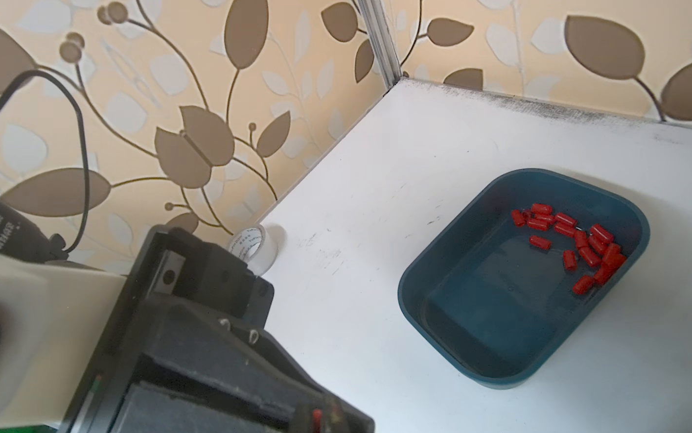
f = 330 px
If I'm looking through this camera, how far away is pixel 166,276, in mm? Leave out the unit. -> 137
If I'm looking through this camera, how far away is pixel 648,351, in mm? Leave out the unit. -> 349
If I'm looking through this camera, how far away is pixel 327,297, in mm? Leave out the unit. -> 533
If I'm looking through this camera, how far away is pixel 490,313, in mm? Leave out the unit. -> 422
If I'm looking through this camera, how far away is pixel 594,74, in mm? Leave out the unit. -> 526
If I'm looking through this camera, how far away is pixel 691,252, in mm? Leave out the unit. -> 388
